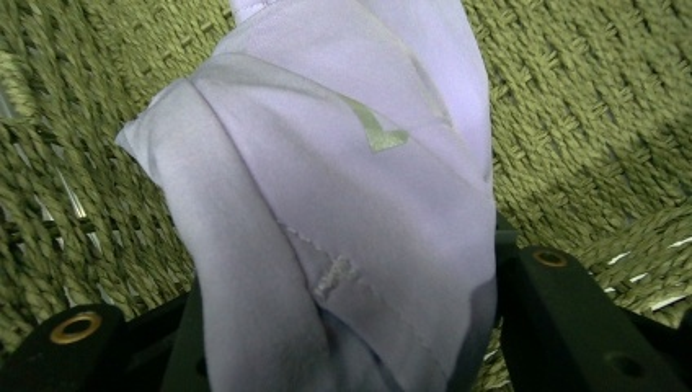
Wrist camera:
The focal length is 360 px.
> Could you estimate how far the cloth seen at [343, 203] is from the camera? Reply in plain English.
The distance from the camera to the cloth seen at [343, 203] comes out to 6.9 cm.
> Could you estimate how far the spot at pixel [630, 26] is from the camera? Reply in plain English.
The distance from the camera to the spot at pixel [630, 26] comes out to 15.0 cm.
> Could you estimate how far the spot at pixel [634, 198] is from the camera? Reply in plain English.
The distance from the camera to the spot at pixel [634, 198] comes out to 15.4 cm.
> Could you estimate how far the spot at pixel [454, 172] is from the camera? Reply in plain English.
The distance from the camera to the spot at pixel [454, 172] comes out to 8.0 cm.
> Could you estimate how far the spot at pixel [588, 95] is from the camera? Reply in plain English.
The distance from the camera to the spot at pixel [588, 95] comes out to 15.5 cm.
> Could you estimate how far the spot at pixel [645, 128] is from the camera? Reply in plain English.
The distance from the camera to the spot at pixel [645, 128] comes out to 15.2 cm.
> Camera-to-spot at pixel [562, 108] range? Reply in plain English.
The distance between the lens and the spot at pixel [562, 108] is 15.6 cm.
